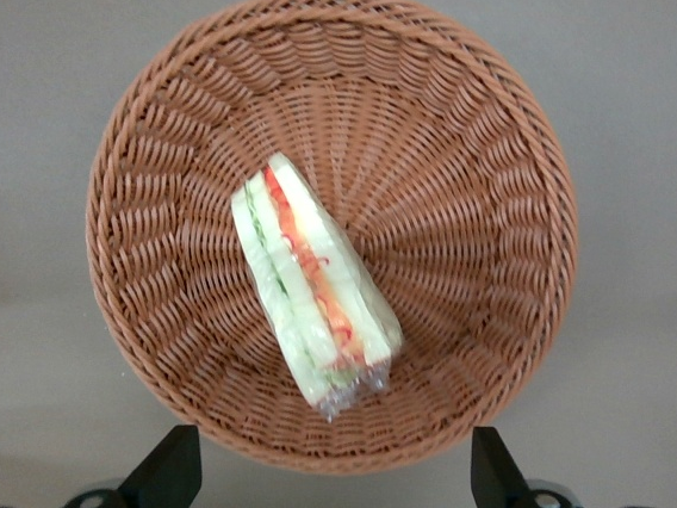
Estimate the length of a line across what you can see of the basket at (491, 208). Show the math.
Real span ≈ 28.9 cm
Edges: (86, 233), (576, 233)
Apparent span = 576 - 86 = 490 px
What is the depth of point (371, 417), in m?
0.331
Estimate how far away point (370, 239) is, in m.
0.312
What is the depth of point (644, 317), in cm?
34.3
